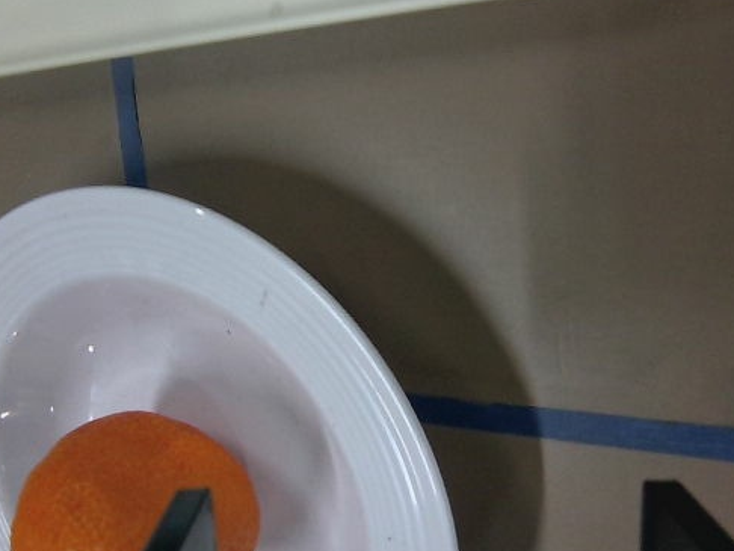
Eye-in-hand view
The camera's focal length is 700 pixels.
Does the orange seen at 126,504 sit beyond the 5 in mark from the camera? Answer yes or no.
Yes.

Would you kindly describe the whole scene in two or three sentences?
A round white dish holding an orange fruit sits on a brownish-grey surface marked with strips of blue tape or lines. The edge of another pale object crosses the top of the view, and the dish casts a dark shadow to its right. Two dark gripper tips can be seen along the bottom edge.

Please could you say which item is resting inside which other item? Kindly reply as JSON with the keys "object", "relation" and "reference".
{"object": "orange fruit", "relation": "in", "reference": "white round dish"}

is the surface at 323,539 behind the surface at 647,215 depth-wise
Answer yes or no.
Yes.

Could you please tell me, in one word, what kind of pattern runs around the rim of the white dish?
Ridges

